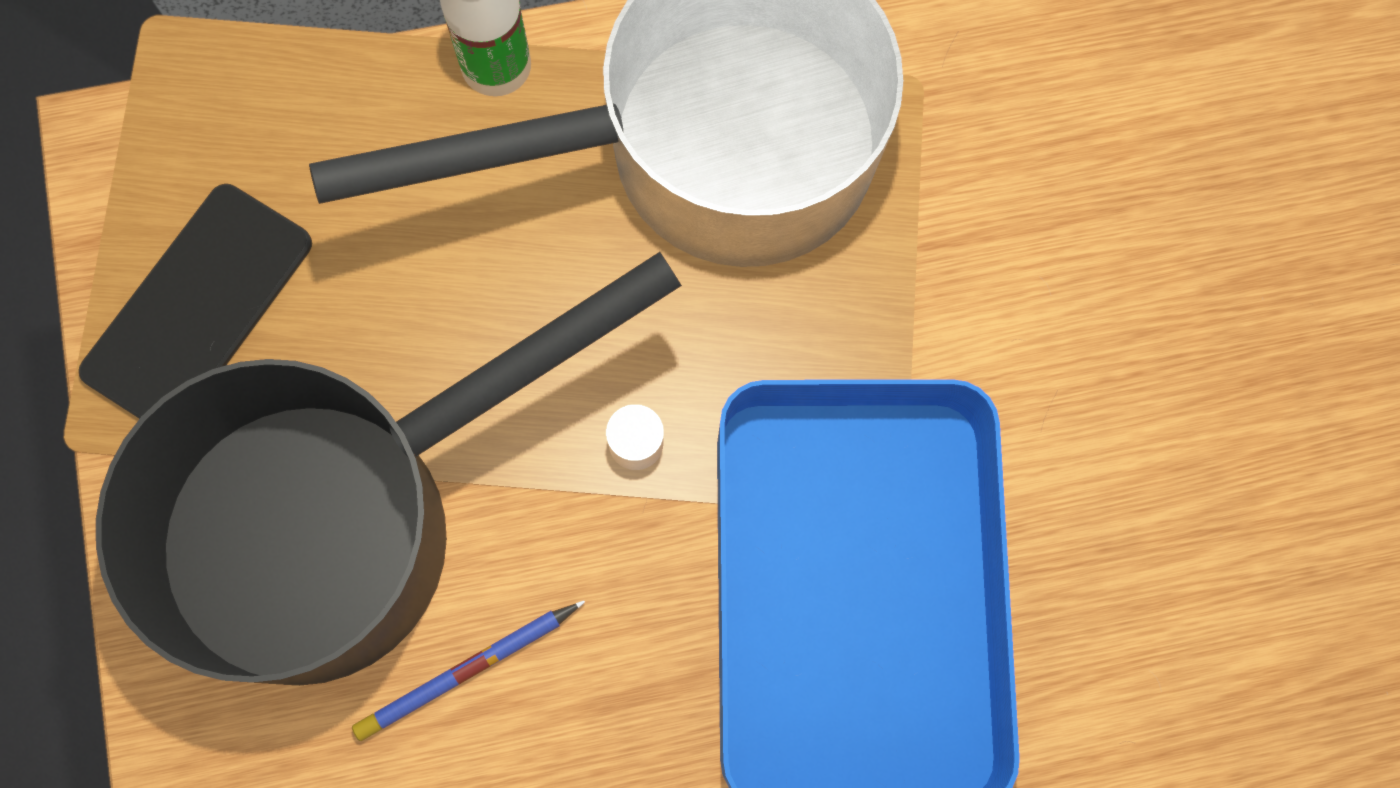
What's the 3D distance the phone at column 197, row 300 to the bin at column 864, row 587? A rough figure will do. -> approx. 43 cm
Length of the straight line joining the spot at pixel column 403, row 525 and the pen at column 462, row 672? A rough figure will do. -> approx. 9 cm
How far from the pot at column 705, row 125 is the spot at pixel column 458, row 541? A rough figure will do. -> approx. 30 cm
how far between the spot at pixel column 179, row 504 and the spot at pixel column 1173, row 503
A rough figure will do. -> approx. 59 cm
